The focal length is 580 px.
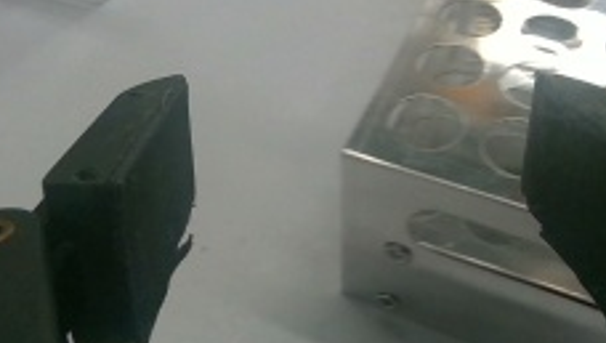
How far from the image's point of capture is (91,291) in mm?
76

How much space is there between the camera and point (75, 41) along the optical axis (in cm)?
28.6

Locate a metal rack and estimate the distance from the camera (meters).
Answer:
[501,43], 0.162 meters

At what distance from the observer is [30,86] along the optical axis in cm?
26.7

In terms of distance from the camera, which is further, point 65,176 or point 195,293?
point 195,293

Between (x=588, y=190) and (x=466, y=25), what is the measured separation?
96 millimetres

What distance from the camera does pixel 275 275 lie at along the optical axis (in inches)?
7.95

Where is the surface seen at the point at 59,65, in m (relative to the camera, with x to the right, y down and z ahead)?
(-0.116, -0.051, 0.276)

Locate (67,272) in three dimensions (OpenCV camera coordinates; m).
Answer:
(-0.029, 0.012, 0.074)

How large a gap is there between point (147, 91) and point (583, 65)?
120 mm

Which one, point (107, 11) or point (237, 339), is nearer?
point (237, 339)

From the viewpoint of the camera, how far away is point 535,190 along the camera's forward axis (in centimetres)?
10.0

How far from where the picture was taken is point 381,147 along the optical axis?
140mm

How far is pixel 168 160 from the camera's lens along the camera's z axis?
9.0cm

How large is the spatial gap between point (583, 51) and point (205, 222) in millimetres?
139

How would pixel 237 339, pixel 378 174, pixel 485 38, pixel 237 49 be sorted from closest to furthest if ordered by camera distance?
pixel 378 174, pixel 485 38, pixel 237 339, pixel 237 49

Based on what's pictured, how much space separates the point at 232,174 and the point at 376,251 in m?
0.083

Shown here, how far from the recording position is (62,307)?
0.245 feet
